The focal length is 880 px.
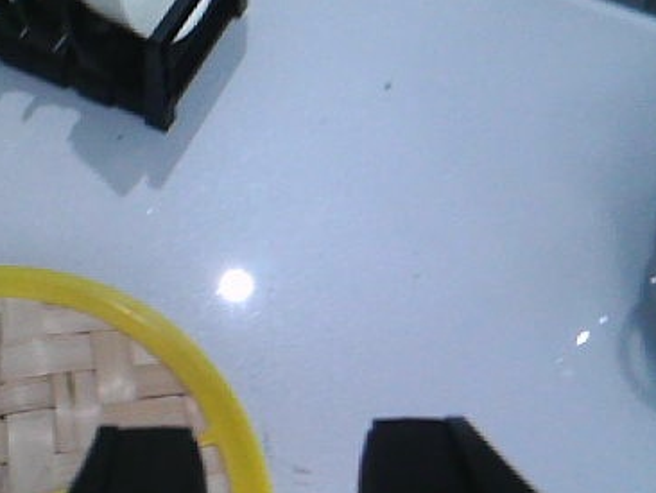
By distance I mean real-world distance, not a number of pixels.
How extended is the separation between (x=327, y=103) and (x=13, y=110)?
0.666ft

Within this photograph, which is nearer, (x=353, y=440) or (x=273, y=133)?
(x=353, y=440)

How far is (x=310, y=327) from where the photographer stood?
505mm

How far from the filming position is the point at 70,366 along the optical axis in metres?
0.325

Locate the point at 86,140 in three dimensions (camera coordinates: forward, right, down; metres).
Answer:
(0.550, -0.152, -0.067)

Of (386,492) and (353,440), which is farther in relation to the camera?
(353,440)

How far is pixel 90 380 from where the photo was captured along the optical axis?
1.063 ft

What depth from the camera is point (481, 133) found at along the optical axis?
587 mm

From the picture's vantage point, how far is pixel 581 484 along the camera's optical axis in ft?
1.569

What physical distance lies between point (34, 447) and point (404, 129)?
349 millimetres

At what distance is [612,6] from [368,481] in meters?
0.619

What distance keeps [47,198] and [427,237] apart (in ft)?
0.764

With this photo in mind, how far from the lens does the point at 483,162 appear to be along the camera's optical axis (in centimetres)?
57.6

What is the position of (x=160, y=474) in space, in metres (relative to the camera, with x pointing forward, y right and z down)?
(0.101, -0.019, 0.026)

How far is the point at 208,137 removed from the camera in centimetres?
56.2

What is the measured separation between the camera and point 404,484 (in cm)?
10.3

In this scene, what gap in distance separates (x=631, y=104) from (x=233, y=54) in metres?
0.270

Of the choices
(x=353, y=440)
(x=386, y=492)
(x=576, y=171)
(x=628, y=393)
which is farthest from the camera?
(x=576, y=171)

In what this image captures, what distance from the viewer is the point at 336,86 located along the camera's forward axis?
59.3 centimetres

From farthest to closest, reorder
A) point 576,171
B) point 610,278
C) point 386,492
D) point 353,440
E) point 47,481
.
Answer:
1. point 576,171
2. point 610,278
3. point 353,440
4. point 47,481
5. point 386,492

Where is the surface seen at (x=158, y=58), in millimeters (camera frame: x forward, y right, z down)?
(493, -95, -106)

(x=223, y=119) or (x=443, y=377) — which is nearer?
(x=443, y=377)

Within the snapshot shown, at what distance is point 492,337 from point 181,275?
0.183m
